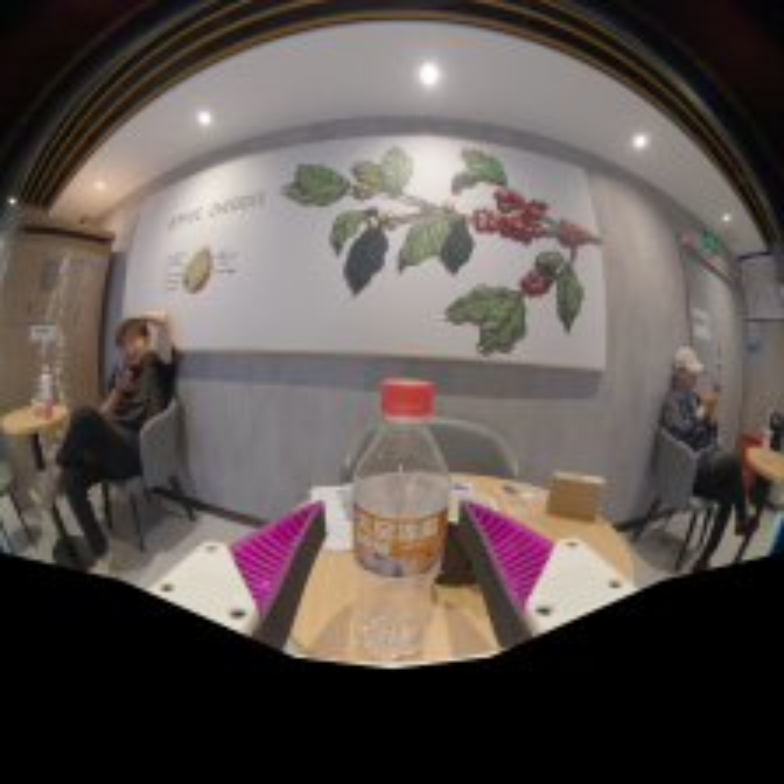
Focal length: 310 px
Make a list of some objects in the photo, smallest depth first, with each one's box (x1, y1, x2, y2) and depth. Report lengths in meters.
1. small round wooden table: [290, 472, 634, 665]; 0.238 m
2. brown cardboard box: [546, 472, 606, 522]; 0.452 m
3. white paper sheet: [312, 486, 354, 553]; 0.521 m
4. gray chair: [340, 416, 518, 483]; 1.185 m
5. gray chair: [102, 399, 196, 550]; 1.188 m
6. botanical wall picture: [284, 147, 598, 354]; 1.273 m
7. botanical wall picture: [182, 248, 214, 294]; 1.368 m

